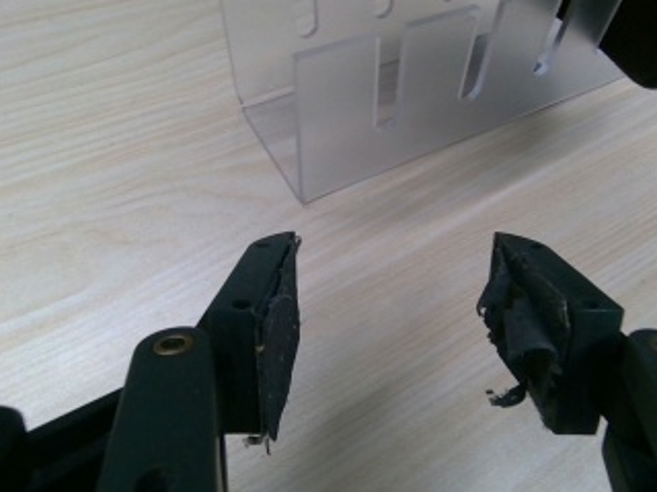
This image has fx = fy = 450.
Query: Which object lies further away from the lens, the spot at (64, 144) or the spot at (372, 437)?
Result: the spot at (64, 144)
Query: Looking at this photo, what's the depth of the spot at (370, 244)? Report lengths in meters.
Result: 0.170 m
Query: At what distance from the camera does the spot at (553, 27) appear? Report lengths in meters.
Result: 0.172 m
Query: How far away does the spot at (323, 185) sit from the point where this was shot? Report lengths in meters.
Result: 0.173 m
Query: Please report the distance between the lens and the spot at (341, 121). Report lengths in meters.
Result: 0.149 m
